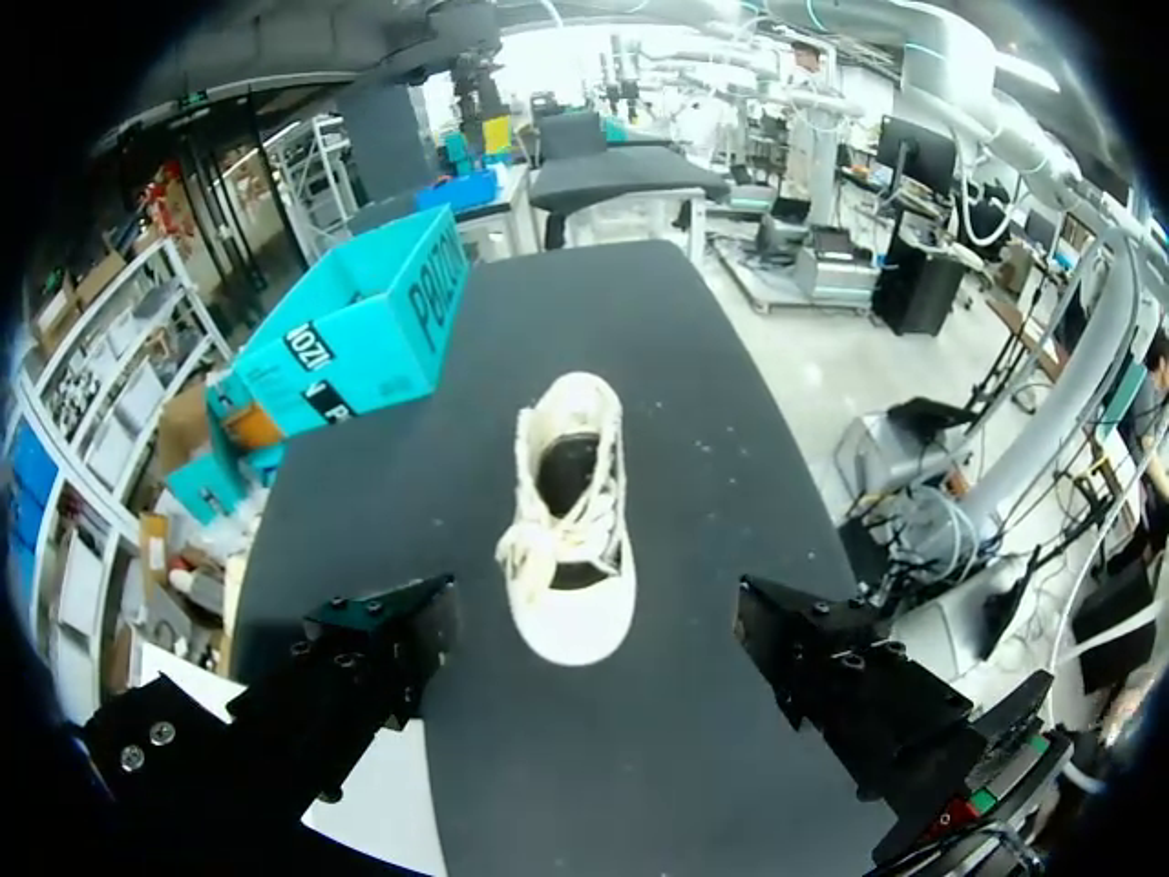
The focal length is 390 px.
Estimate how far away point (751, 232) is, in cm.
244.8
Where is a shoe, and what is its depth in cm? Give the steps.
Location: (567, 558)
Opposite edges: (511, 525), (624, 515)
Span in pixels = √((624 − 511)² + (525 − 515)²) = 113 px
Real span ≈ 7.8 cm
Distance = focal length × real span ÷ span in pixels = 390 × 7.8 ÷ 113 = 26.9 cm
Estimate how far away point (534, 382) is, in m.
0.458
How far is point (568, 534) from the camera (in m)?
0.249
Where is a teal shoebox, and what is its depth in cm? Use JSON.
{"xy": [351, 346], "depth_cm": 37.8}
